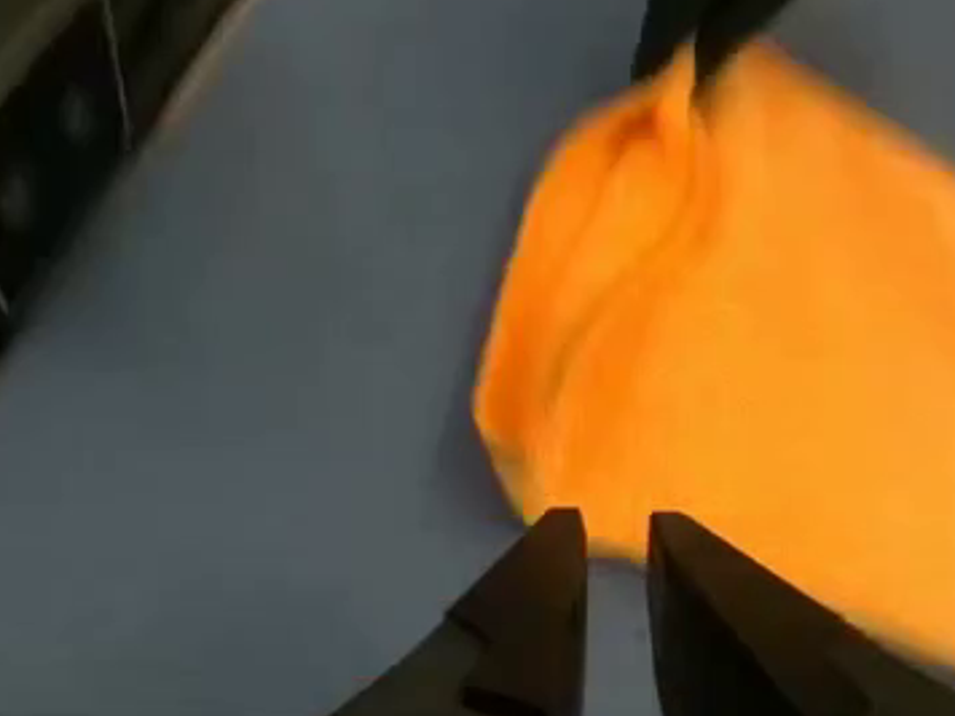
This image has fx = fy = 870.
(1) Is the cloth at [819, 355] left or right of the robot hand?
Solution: right
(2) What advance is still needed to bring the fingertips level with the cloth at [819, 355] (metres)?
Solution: about 0.127 m
